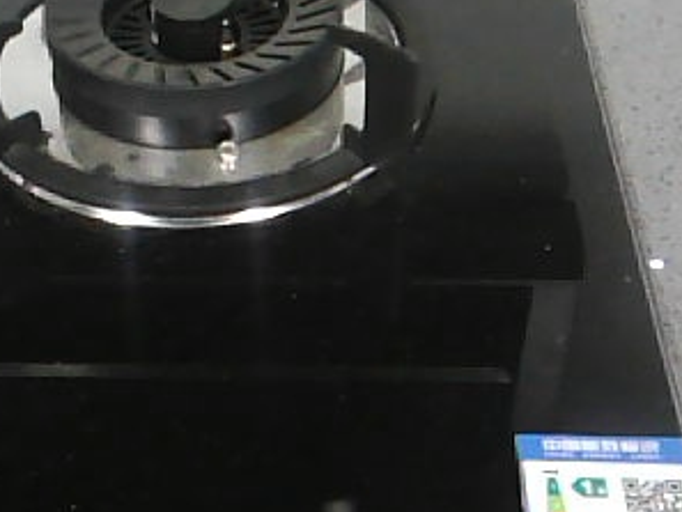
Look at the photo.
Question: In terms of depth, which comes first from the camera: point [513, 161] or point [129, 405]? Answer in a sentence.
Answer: Of point [513, 161] and point [129, 405], the one in front from the camera's view is point [129, 405].

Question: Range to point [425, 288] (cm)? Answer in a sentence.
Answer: The depth at point [425, 288] is 35.4 cm.

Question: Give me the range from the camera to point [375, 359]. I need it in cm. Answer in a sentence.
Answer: From the lens, point [375, 359] is about 33.2 cm away.

